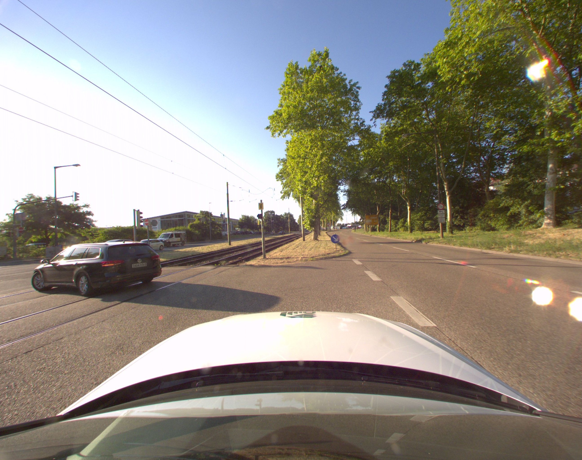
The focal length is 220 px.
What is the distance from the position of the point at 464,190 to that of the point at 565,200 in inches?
635

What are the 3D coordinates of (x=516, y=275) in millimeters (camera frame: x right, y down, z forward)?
(6396, 1339, 6278)

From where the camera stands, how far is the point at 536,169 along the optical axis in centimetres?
1739

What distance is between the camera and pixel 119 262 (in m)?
5.88

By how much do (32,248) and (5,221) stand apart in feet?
11.9

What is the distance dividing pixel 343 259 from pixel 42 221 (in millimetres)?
33070

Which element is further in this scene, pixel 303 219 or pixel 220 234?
pixel 220 234

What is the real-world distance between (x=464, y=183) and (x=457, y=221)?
24.1ft

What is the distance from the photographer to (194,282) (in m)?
6.97

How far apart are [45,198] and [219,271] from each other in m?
29.7

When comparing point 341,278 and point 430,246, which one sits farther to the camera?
point 430,246

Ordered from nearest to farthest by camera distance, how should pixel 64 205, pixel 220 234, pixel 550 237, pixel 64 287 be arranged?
pixel 64 287
pixel 550 237
pixel 64 205
pixel 220 234

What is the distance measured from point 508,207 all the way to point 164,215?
282ft

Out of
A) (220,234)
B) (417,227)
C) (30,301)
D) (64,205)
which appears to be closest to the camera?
(30,301)

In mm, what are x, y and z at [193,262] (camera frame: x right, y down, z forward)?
(-6407, 2120, 13731)

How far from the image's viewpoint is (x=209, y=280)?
7050 mm

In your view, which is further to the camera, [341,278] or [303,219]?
[303,219]

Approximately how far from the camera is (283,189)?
46627mm

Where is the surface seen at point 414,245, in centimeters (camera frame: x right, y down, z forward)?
(967, 132, 1759)

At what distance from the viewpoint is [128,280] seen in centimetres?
590

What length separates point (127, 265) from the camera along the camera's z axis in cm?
599

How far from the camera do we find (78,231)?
2926cm

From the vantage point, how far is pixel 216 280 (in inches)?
276
